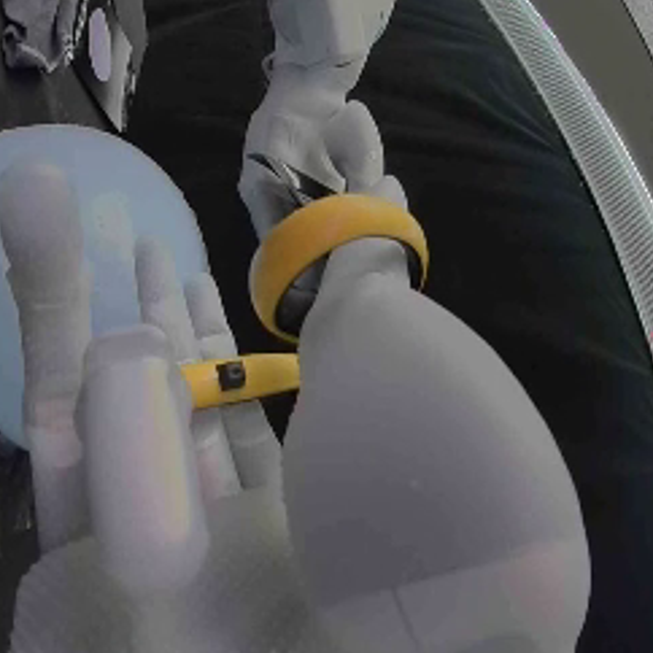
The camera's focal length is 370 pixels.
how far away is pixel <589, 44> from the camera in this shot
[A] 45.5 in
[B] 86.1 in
A
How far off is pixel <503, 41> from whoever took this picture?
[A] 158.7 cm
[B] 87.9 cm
A
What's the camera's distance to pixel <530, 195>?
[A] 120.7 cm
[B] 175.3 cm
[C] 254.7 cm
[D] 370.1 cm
A
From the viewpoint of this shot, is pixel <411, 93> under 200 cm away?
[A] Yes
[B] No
A
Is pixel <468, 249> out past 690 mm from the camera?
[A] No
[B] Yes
B
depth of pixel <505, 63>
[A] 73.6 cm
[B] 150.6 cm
B
